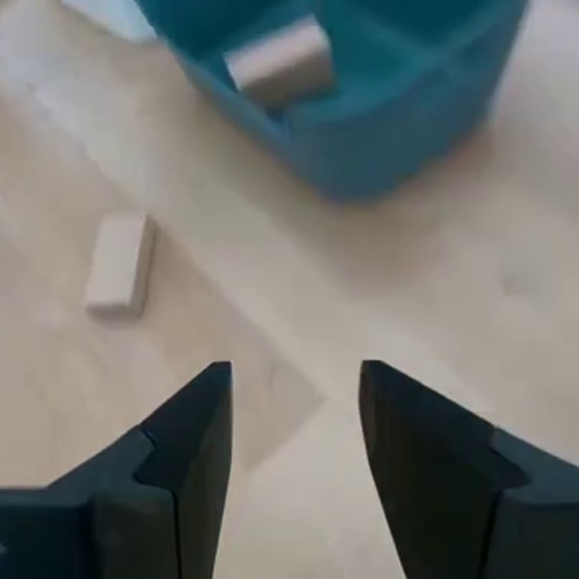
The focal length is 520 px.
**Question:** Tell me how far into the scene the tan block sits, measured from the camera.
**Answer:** 28.4 cm

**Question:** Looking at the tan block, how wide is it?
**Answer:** 3.1 cm

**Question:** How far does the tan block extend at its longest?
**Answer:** 6.1 cm

